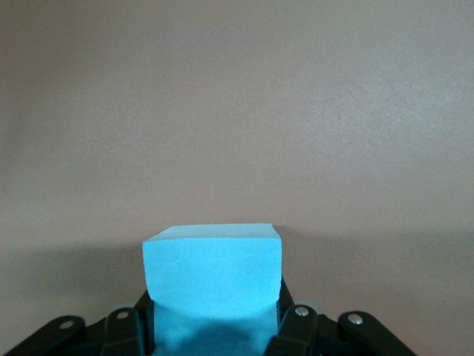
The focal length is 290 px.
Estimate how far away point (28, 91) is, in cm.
21.4
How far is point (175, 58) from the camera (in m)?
0.206
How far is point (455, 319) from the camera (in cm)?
18.9
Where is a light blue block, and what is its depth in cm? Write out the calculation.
Pixel: (212, 276)
Endpoints: (148, 289), (279, 289)
Apparent span = 279 - 148 = 131 px
Real span: about 5.6 cm
Depth = focal length * real span / apparent span = 290 * 5.6 / 131 = 12.4 cm
